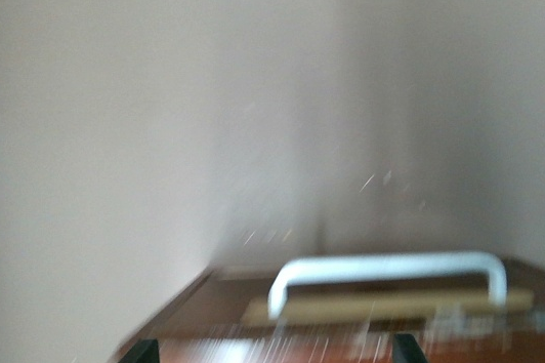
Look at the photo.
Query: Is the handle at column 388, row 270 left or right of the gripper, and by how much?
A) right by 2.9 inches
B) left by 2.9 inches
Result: A)
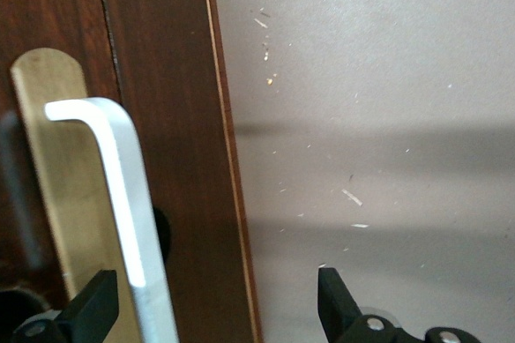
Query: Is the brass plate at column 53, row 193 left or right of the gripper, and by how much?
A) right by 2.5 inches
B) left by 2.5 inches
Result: B)
